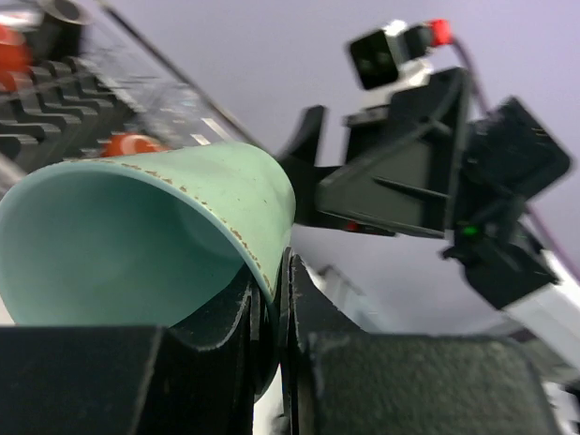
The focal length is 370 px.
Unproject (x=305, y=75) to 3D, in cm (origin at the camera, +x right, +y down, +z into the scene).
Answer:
(2.6, -23.1, 59.5)

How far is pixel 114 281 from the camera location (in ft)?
0.49

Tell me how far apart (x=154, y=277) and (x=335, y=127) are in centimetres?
51.8

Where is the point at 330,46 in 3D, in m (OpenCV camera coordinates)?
(0.062, -0.264, 0.564)

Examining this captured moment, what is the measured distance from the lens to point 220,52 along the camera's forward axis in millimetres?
616

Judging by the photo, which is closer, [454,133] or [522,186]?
[454,133]

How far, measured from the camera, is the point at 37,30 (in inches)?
17.66

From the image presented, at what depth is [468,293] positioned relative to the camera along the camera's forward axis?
70.9cm

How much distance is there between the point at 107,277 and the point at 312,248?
2.043 feet

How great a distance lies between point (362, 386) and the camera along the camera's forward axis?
3.2 centimetres

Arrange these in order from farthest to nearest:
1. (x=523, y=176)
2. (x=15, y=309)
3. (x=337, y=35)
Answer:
(x=337, y=35) > (x=523, y=176) > (x=15, y=309)

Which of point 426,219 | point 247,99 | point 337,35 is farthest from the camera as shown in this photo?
point 247,99

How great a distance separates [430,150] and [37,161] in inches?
17.29

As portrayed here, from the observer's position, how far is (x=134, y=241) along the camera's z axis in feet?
0.52

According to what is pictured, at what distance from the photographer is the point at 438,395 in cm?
3.1

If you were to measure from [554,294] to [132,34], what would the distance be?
0.72 metres

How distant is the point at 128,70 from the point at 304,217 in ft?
1.72

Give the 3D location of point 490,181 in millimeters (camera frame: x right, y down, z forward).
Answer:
(153, -27, 275)

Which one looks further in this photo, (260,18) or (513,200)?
(260,18)

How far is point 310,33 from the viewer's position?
0.56 m

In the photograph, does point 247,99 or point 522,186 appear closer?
point 522,186

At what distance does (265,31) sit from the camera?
0.58 meters

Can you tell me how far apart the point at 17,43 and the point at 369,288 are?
68.6 centimetres
